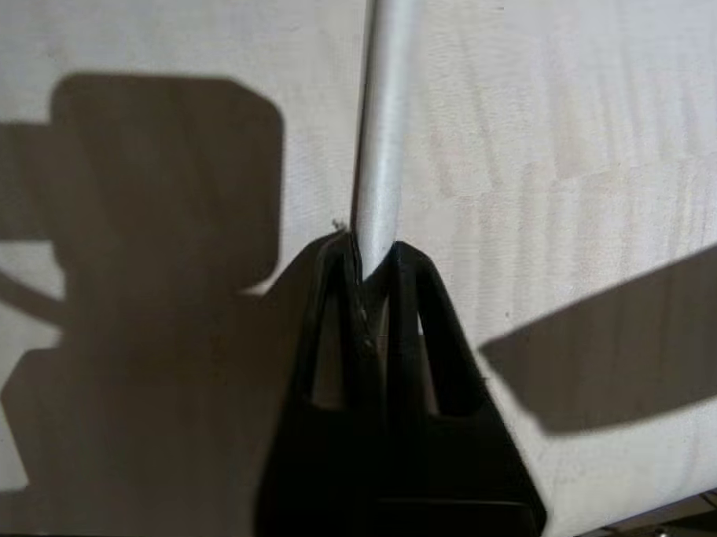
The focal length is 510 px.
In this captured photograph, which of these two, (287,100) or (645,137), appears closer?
(287,100)

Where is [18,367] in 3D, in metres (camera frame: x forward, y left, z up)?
(0.110, 0.077, -0.022)

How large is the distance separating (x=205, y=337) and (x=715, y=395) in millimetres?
166

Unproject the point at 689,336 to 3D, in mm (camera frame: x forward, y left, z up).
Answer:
(166, -103, -21)

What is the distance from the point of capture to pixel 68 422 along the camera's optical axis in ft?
0.38

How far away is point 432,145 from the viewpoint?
0.13 m

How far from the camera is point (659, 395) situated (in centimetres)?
16.7

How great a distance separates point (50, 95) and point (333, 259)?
0.227 feet

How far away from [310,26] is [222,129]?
3.0cm

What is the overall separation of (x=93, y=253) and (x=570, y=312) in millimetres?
127

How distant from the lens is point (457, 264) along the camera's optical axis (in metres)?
0.14

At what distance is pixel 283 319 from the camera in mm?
126

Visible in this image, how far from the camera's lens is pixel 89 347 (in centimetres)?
11.4

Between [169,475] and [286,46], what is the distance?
107 millimetres

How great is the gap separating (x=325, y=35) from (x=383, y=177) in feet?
0.11

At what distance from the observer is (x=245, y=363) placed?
4.94 inches

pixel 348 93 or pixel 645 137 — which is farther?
pixel 645 137

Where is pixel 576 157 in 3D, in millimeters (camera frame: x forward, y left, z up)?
(140, -58, 30)

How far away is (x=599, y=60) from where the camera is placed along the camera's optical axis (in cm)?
13.6

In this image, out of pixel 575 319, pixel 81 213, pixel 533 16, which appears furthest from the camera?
pixel 575 319

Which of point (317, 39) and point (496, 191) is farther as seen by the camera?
point (496, 191)

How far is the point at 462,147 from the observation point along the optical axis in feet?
0.42

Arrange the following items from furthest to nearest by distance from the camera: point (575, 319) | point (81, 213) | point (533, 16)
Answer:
point (575, 319)
point (533, 16)
point (81, 213)
